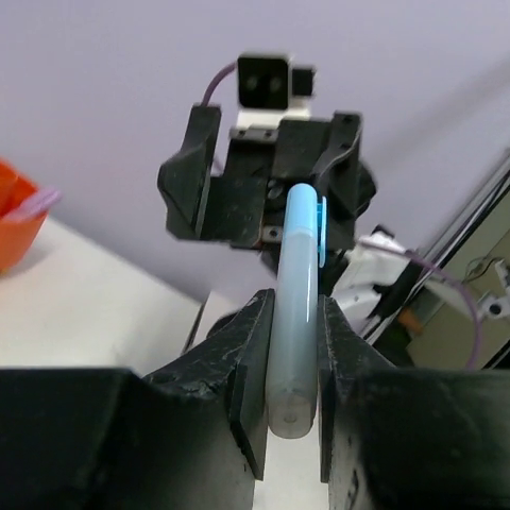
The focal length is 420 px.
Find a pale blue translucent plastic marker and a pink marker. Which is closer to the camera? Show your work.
Pale blue translucent plastic marker: pixel (302, 202), depth ~ 17.8 cm
Pink marker: pixel (47, 197), depth ~ 50.7 cm
Compare the depths: 17.8 < 50.7
Closer to the camera: pale blue translucent plastic marker
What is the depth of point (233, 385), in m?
0.07
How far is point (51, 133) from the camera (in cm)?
67.4
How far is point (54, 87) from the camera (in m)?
0.65
